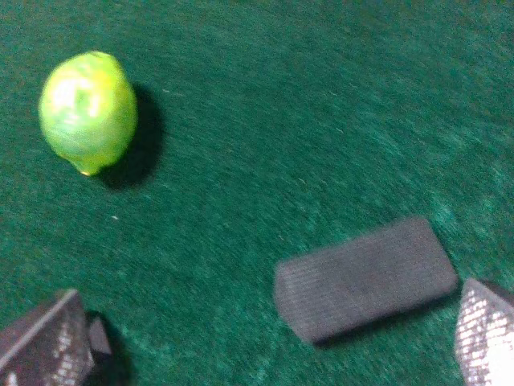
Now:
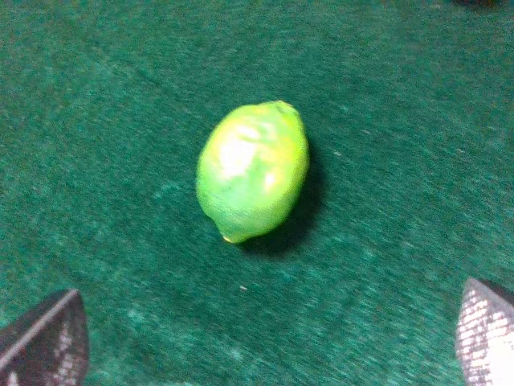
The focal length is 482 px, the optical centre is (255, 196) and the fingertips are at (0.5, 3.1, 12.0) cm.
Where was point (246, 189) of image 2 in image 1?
[76, 114]
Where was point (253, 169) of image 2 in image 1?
[78, 98]
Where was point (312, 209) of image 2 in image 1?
[156, 139]
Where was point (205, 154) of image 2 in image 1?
[41, 102]
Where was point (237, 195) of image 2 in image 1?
[70, 120]
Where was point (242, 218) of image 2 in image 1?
[80, 139]
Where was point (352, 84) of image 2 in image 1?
[165, 37]
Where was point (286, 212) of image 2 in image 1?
[122, 134]
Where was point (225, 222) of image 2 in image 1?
[70, 149]
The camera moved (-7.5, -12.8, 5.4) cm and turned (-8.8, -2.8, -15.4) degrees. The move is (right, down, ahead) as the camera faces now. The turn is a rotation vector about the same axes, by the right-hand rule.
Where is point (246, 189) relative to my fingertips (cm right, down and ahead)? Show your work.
Same point in image 1: (76, 114)
Lens distortion: small
Without the rotation = (76, 114) rotated by (8.8, 2.8, 15.4) degrees = (133, -6)
Shift in y = -6 - 189 = -195 px
Pixels from centre = -6 - 196 = -202 px
Depth = (focal length * move down - pixels from centre * move ahead) / shift = (482 * (-12.8) - (-202) * 5.4) / (-195) = (-6169.6 - (-1090.8)) / (-195) = -5078.8 / (-195) = 26.0 cm
Right of the camera = (x - centre x) * depth / focal length = (246 - 255) * 26.0 / 482 = -0.5 cm
Down from the camera = (y - centre y) * depth / focal length = (189 - 196) * 26.0 / 482 = -0.4 cm
Offset = (right, down, depth) - fingertips = (-0.5, -0.4, 26.0) - (0.5, 3.1, 12.0) = (-1.0, -3.5, 14.0) cm
Between the fingers? no
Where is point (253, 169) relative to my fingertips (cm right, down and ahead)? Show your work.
Same point in image 1: (78, 98)
Lens distortion: small
Without the rotation = (78, 98) rotated by (8.8, 2.8, 15.4) degrees = (139, -22)
Shift in y = -22 - 169 = -191 px
Pixels from centre = -22 - 196 = -218 px
Depth = (focal length * move down - pixels from centre * move ahead) / shift = (482 * (-12.8) - (-218) * 5.4) / (-191) = (-6169.6 - (-1177.2)) / (-191) = -4992.4 / (-191) = 26.1 cm
Right of the camera = (x - centre x) * depth / focal length = (253 - 255) * 26.1 / 482 = -0.1 cm
Down from the camera = (y - centre y) * depth / focal length = (169 - 196) * 26.1 / 482 = -1.5 cm
Offset = (right, down, depth) - fingertips = (-0.1, -1.5, 26.1) - (0.5, 3.1, 12.0) = (-0.6, -4.6, 14.1) cm
Between the fingers? no
